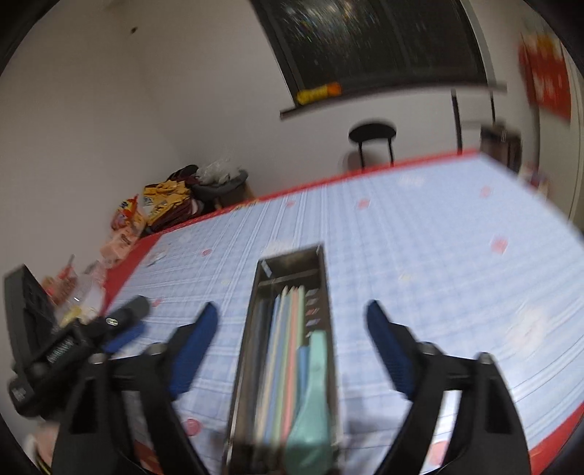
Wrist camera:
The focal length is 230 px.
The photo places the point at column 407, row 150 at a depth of 113 centimetres.
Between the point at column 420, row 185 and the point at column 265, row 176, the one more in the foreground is the point at column 420, row 185.
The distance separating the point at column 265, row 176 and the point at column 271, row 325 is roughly 119 centimetres.
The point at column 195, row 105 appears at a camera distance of 110 centimetres.
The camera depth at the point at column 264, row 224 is 50 centimetres.
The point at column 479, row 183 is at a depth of 33 centimetres.
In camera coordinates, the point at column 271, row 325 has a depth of 26 centimetres.
